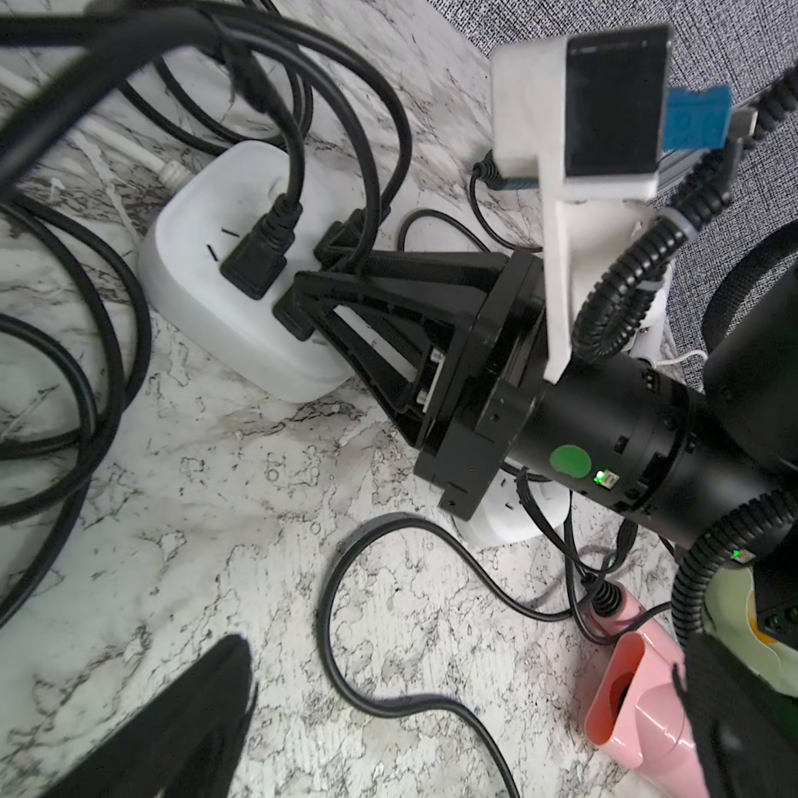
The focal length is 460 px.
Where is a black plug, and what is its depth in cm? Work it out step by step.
Location: (251, 267)
Opposite edges: (236, 287), (300, 205)
Size in pixels = sqrt((300 - 236)**2 + (287 - 205)**2) = 104 px
True size ~ 4.0 cm
Depth = focal length * true size / size in pixels = 460 * 4.0 / 104 = 17.7 cm
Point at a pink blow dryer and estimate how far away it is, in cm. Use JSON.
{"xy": [638, 725], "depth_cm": 28.7}
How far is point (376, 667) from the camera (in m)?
0.214
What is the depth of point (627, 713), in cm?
28.5
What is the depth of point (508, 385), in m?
0.141
